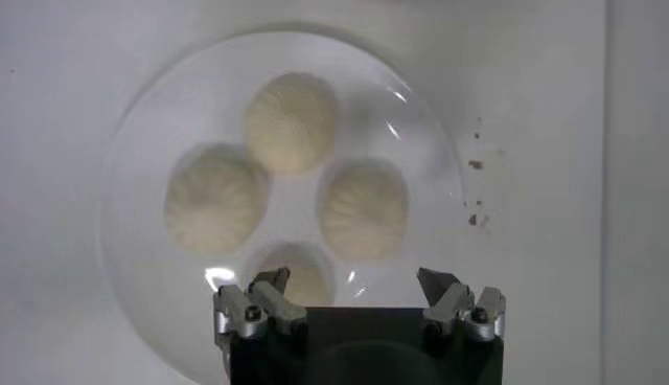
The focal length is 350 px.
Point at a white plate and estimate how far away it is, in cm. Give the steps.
Location: (184, 118)
Edge pixels: (102, 256), (442, 129)
Size in the image = √((442 - 102)² + (256 - 129)²) = 363 px
Physical size ≈ 31.4 cm
Distance from the camera = focal length × physical size / size in the image = 350 × 31.4 / 363 = 30.3 cm
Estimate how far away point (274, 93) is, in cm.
30.7
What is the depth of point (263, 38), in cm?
29.6
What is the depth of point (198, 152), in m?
0.31
